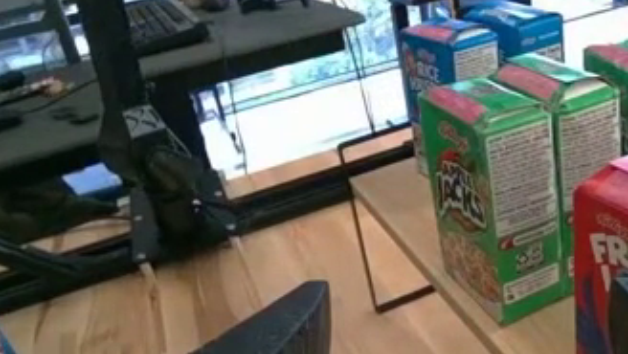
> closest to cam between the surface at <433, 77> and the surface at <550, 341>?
The surface at <550, 341> is closest.
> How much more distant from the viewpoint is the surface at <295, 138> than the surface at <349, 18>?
It's 2.081 m deeper.
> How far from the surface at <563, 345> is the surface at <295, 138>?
Best guess: 2.992 m.
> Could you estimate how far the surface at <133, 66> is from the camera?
Close to 0.729 m.
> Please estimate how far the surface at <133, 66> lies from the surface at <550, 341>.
roughly 0.563 m
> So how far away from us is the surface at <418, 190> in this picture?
0.504 m from the camera.
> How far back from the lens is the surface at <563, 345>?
Roughly 0.311 m.
